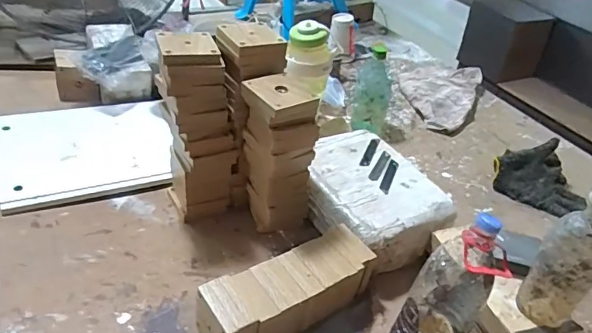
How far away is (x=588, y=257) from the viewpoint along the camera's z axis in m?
0.561

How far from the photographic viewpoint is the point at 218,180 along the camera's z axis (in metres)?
0.813

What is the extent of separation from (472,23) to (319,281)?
187.8 cm

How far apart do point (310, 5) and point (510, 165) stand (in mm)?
888

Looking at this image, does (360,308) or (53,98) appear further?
(53,98)

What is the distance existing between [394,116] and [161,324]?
2.517 feet

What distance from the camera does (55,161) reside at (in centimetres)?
84.2

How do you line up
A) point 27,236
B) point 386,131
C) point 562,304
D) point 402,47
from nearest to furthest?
point 562,304 → point 27,236 → point 386,131 → point 402,47

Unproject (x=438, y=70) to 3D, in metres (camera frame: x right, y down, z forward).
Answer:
(0.409, -0.275, 1.341)

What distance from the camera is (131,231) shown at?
772 millimetres

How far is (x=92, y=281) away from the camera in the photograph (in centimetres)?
67.4

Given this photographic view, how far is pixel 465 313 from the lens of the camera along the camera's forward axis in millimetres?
590

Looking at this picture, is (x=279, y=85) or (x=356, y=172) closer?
(x=279, y=85)

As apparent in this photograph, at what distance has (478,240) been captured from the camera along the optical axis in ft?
1.860

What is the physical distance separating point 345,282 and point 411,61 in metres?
0.925

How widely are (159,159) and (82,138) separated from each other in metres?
0.149

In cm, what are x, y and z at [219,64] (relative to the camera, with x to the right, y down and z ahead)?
(-11.0, -14.6, 67.1)

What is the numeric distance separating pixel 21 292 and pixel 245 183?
37.3 centimetres

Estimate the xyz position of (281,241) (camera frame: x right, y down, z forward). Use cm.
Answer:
(-2.5, 13.1, 81.4)

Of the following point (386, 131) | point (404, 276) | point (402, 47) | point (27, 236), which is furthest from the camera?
point (402, 47)

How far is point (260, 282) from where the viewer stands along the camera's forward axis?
629 millimetres

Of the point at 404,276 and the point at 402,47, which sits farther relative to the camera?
the point at 402,47

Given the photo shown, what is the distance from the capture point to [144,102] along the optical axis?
1056mm
